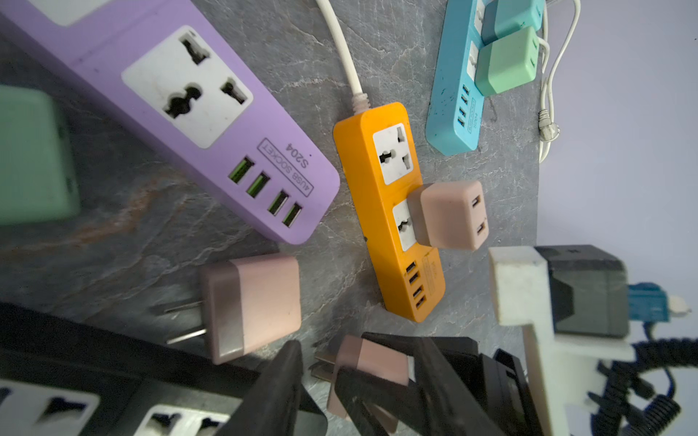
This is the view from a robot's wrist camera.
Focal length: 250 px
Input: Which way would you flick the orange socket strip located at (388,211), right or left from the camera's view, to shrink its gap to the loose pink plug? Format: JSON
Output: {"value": "left"}
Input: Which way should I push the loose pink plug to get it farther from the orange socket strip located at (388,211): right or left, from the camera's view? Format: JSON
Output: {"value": "left"}
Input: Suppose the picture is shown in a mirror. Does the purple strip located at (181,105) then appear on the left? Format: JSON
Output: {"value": "no"}
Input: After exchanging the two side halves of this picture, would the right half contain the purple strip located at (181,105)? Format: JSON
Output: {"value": "yes"}
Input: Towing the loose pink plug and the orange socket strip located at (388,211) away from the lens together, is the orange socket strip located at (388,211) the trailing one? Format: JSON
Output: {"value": "no"}
